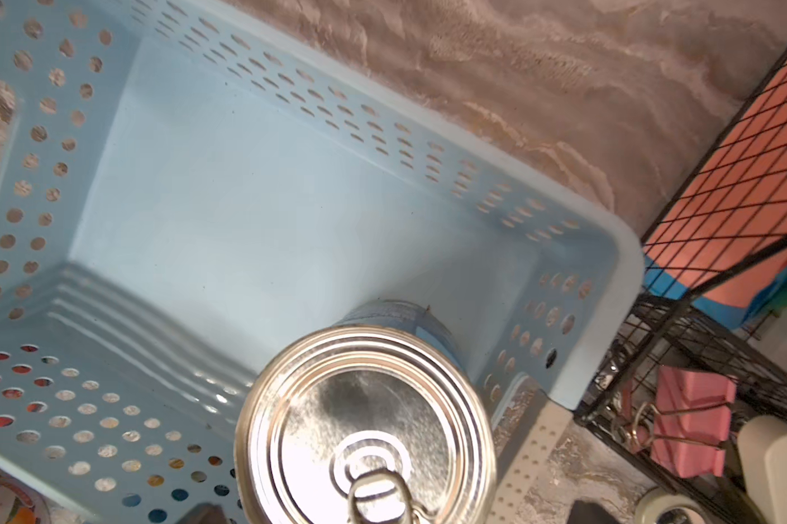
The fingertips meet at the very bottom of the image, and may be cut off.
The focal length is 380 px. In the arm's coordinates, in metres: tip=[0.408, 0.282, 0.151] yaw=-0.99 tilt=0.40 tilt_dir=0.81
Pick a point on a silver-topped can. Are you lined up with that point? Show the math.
Silver-topped can: pixel (367, 461)
Where the gripper would land: (413, 467)
Error right in the picture ≈ -0.016 m
Error up in the picture ≈ 0.001 m
Picture right, in the arm's axes = (cos(yaw), sin(yaw)) = (cos(-0.99), sin(-0.99)) = (0.549, -0.836)
Picture up, in the arm's axes = (-sin(yaw), cos(yaw)) = (0.836, 0.549)
Move = error right · picture right + error up · picture up = -0.016 · (0.549, -0.836) + 0.001 · (0.836, 0.549) = (-0.008, 0.014) m
Goal = tip + move = (0.408, 0.282) + (-0.008, 0.014) = (0.400, 0.296) m
Length of the move = √((-0.008)² + 0.014²) = 0.016 m
Lined up (within 0.02 m)? 0.016 < 0.02, so yes
